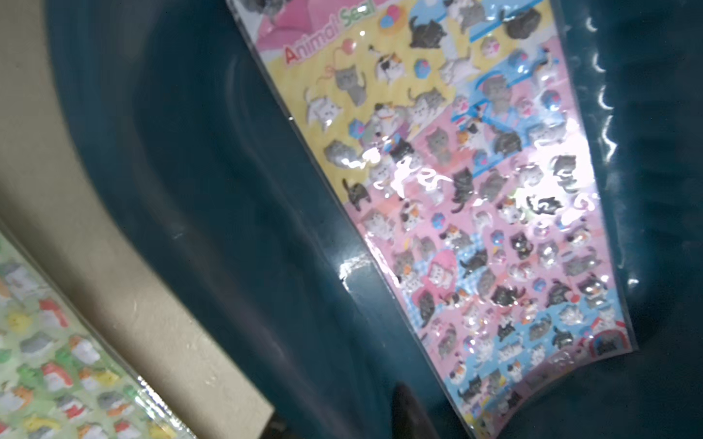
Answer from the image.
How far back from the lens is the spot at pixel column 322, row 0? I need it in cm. About 9.4 cm
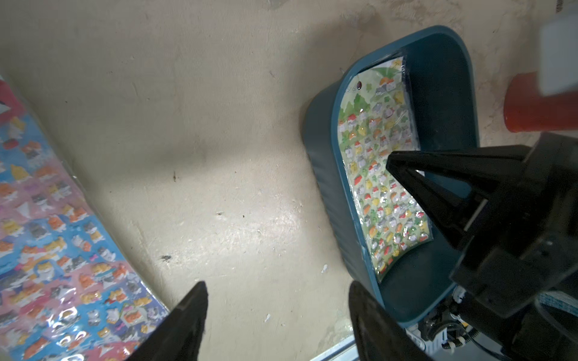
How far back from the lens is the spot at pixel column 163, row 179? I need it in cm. About 16.6 cm
